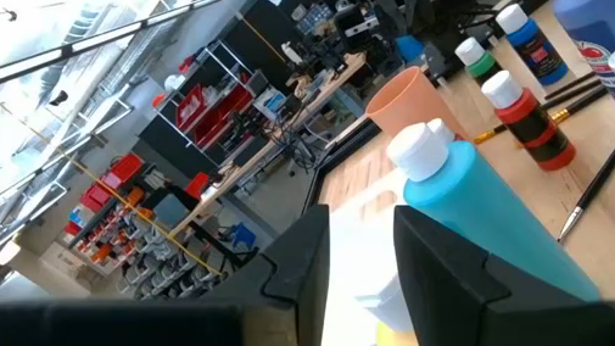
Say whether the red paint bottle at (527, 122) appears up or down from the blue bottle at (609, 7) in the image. Down
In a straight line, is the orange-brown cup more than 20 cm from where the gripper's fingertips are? Yes
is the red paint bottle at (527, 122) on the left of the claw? No
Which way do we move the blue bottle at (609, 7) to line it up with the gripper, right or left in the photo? Left
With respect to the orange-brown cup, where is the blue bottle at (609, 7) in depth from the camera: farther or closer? Closer
